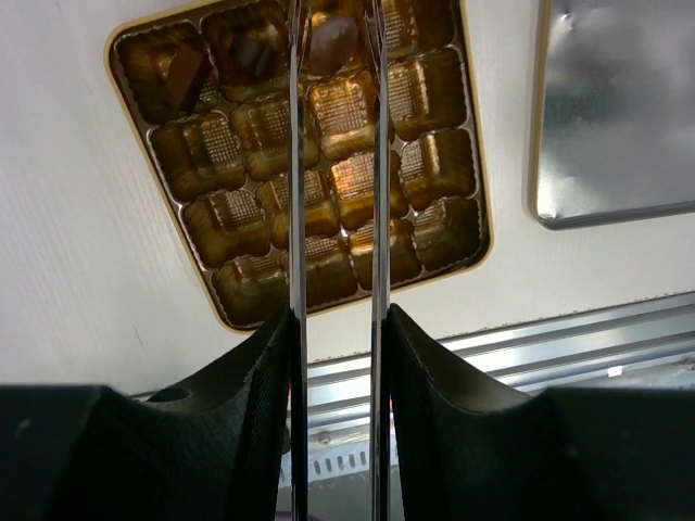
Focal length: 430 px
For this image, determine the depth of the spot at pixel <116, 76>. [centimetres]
20.8
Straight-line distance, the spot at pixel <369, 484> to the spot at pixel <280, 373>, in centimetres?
36.7
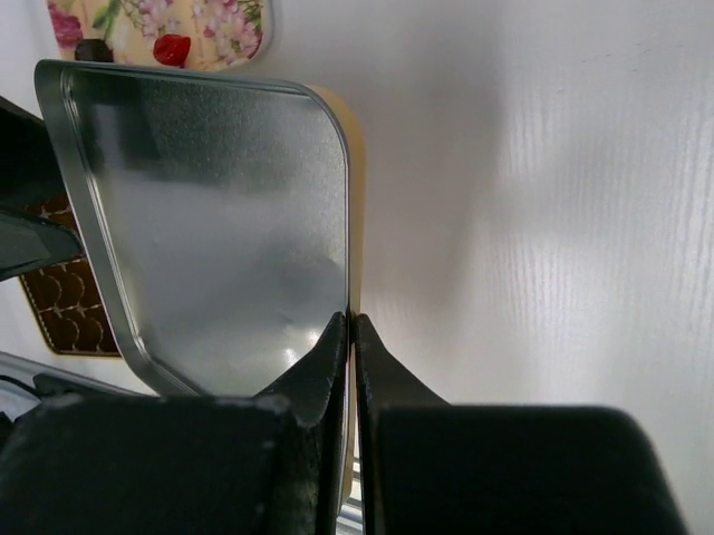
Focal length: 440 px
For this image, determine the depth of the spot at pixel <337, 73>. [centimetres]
26.2
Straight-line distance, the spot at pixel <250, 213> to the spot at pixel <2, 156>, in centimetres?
16.2
